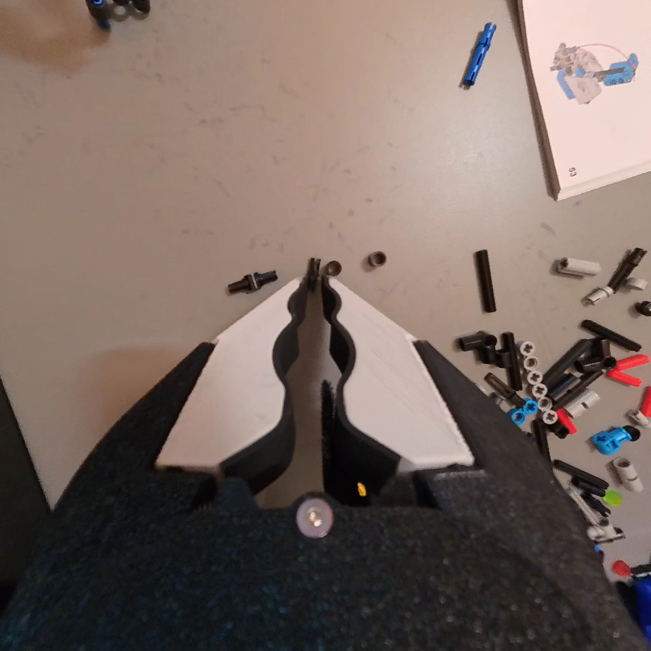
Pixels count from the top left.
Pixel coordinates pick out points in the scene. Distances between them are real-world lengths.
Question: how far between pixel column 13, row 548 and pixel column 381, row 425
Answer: Just about 8.3 inches.

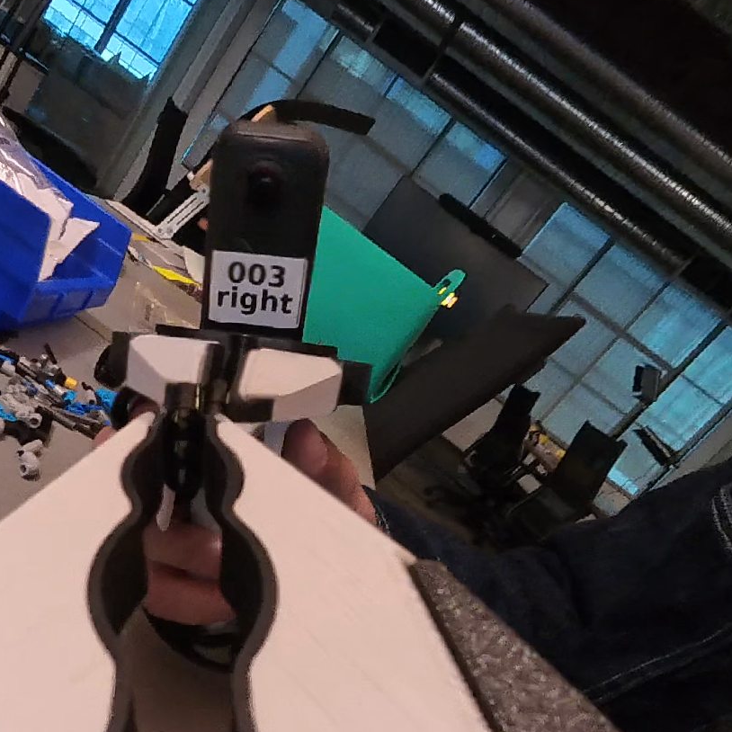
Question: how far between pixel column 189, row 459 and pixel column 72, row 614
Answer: Just about 2.5 inches.

